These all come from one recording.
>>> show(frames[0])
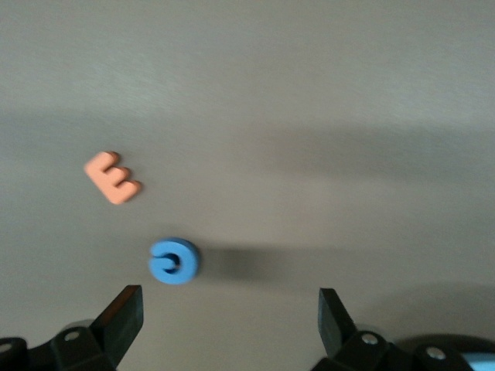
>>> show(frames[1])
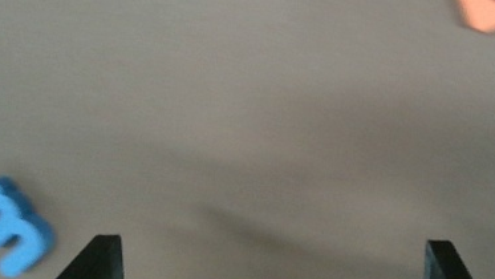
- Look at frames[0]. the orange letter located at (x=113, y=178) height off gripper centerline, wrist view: 6.6 cm up.
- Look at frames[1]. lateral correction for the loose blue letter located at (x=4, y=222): Left.
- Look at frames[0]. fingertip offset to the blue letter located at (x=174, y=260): 4.1 cm left, 0.9 cm up, 4.1 cm forward.
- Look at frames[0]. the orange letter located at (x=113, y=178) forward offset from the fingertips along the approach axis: 3.3 cm.
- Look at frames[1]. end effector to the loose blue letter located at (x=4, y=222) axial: 4.1 cm.
